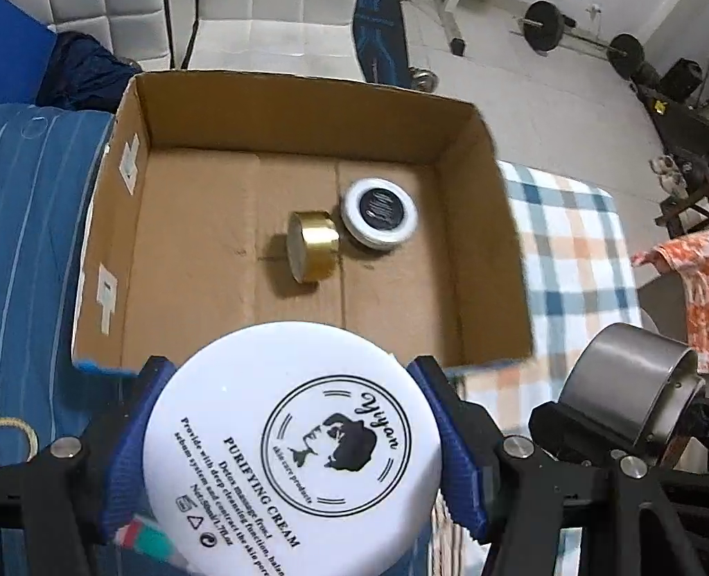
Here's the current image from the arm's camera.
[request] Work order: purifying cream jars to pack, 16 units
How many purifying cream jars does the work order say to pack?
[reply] The work order says to pack 16 units.
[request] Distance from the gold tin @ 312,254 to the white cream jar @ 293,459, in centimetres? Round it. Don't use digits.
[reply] twenty-six centimetres
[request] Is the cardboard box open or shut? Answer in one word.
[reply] Open
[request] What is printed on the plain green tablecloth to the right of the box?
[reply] It isn't plain green; it's checked.
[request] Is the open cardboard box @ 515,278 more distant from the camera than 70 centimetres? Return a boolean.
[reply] false
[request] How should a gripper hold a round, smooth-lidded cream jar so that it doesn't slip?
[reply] Grip it firmly by opposite sides
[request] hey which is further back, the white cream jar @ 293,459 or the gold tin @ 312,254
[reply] the gold tin
